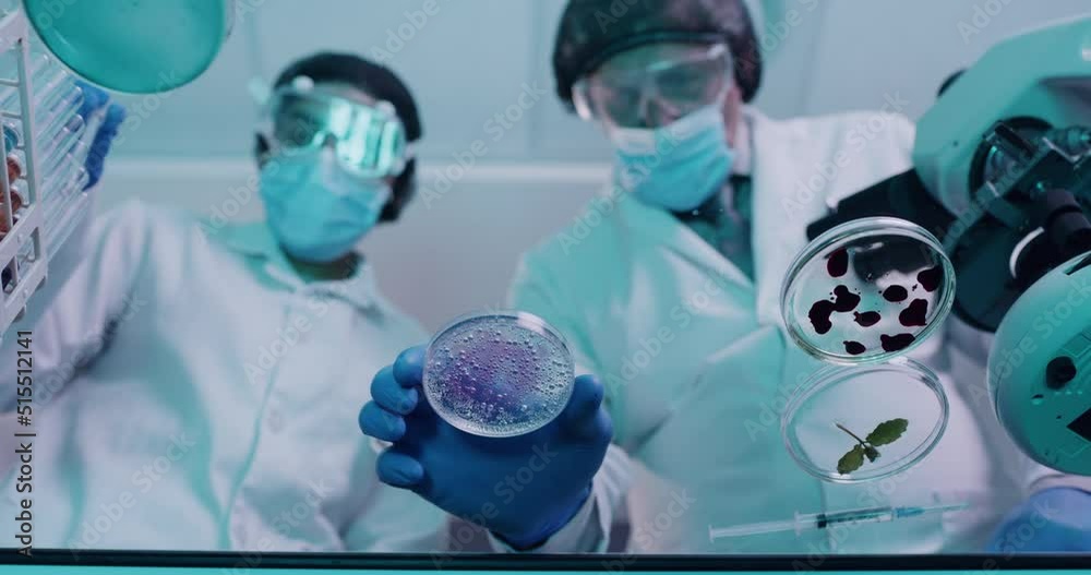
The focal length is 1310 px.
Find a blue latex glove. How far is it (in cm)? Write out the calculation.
Position in the image: (489, 464)
Endpoints: (360, 422), (589, 483)
Size in pixels = √((589 - 360)² + (483 - 422)²) = 237 px
Real size ≈ 15.0 cm
Distance = focal length · real size / size in pixels = 1310 · 15.0 / 237 = 82.9 cm
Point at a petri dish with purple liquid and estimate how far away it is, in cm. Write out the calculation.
Position in the image: (866, 291)
Endpoints: (786, 322), (949, 261)
Size in pixels = √((949 - 786)² + (322 - 261)²) = 174 px
Real size ≈ 10.3 cm
Distance = focal length · real size / size in pixels = 1310 · 10.3 / 174 = 77.5 cm
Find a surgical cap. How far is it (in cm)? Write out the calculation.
Position in the image: (376, 90)
Endpoints: (324, 52), (416, 186)
Size in pixels = √((416 - 324)² + (186 - 52)²) = 163 px
Real size ≈ 15.5 cm
Distance = focal length · real size / size in pixels = 1310 · 15.5 / 163 = 124.6 cm
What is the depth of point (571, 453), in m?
0.835
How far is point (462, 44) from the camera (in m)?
1.449
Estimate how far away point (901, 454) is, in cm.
82.4
